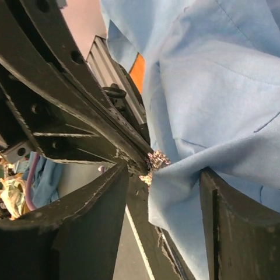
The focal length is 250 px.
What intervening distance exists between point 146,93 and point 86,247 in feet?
0.461

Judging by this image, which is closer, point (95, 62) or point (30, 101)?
point (30, 101)

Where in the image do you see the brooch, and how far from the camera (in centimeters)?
(157, 160), 15.0 centimeters

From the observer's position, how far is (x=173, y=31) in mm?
192

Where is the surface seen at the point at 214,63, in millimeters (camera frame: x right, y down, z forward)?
(50, -51, 162)

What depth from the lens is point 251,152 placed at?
12.9cm

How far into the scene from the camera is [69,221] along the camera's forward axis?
0.236 feet

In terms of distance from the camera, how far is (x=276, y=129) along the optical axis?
12.3 cm

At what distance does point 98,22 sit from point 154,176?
58.9 centimetres

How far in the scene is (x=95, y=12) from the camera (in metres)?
0.614

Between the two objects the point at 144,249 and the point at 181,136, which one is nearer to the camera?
the point at 181,136

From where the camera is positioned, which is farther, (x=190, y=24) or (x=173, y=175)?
(x=190, y=24)

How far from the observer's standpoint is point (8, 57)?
0.450 feet

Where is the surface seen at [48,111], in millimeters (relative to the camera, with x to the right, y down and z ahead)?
(-60, -19, 175)

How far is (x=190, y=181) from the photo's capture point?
0.145 m

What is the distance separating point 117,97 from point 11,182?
1123 mm

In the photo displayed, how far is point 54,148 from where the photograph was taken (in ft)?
0.604

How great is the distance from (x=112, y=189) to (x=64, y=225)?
4.5 centimetres
